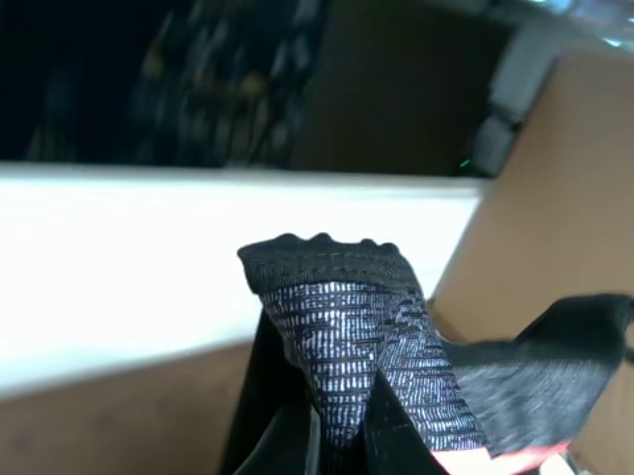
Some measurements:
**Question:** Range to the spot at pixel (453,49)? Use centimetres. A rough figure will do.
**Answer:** 89 cm from the camera.

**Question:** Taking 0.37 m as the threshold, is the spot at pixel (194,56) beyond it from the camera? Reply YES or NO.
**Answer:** YES.

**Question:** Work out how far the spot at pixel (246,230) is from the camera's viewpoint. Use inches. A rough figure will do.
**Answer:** 31 in.

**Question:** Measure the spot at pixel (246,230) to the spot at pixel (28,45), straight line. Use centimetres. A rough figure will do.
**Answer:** About 40 cm, straight-line.

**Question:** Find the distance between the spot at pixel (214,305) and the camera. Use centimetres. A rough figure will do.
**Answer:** I'd say 86 cm.

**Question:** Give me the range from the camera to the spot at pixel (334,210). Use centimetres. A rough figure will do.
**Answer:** Maybe 88 cm.

